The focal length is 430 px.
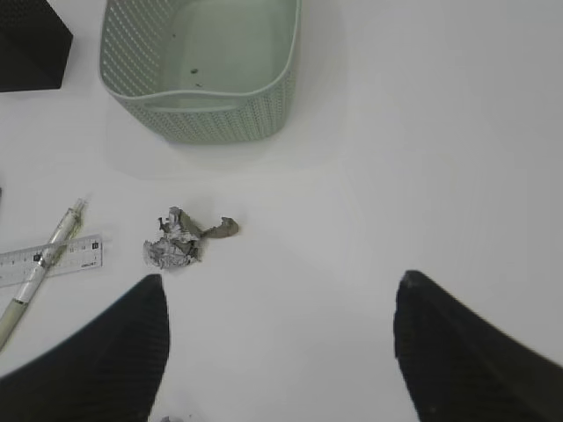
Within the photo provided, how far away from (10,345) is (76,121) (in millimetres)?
207

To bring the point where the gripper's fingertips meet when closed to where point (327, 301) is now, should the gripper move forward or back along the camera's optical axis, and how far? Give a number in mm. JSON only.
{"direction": "forward", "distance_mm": 211}

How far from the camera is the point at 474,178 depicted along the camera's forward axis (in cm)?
35.8

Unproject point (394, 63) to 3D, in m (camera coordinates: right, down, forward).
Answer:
(0.105, -0.123, 0.410)

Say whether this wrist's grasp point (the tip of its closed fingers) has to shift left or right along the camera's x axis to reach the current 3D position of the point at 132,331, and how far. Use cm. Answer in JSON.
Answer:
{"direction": "left", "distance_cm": 3.1}

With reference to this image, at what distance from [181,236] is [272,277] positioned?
0.080 m

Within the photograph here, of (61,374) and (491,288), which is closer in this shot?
(61,374)

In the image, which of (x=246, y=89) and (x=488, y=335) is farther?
(x=246, y=89)

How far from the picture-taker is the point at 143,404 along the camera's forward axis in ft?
0.329

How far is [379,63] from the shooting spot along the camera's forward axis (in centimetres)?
41.2

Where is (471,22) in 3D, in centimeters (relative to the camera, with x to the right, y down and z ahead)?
(18.0, -16.5, 41.8)

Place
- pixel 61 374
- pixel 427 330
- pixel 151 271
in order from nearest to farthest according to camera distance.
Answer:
pixel 61 374
pixel 427 330
pixel 151 271

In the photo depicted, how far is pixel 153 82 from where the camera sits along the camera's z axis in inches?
16.23

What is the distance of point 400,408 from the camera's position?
0.300m

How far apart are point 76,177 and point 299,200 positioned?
0.207m

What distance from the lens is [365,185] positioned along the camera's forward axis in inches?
14.40

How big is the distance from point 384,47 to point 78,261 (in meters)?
0.337

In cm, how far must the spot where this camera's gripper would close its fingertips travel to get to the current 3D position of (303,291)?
22.2

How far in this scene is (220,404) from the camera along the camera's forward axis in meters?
0.313

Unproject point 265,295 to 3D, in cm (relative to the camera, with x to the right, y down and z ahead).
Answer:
(-1.4, 8.0, 33.9)

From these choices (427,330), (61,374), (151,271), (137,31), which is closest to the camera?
(61,374)

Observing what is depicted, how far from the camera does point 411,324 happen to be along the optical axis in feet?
0.349

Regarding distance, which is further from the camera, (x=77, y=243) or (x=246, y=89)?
(x=246, y=89)

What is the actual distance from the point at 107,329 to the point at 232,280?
0.858 ft

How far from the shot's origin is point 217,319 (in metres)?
0.336

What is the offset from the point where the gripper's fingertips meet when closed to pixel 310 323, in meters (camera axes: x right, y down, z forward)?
(0.022, 0.072, 0.206)

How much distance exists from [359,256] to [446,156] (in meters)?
0.115
